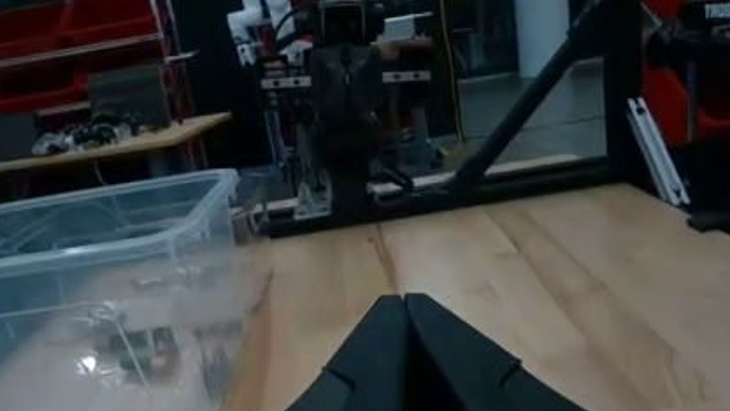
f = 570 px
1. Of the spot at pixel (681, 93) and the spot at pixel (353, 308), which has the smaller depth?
the spot at pixel (353, 308)
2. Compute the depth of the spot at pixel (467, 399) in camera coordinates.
6.7 cm
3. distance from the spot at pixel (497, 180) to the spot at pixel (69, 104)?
297.6 cm
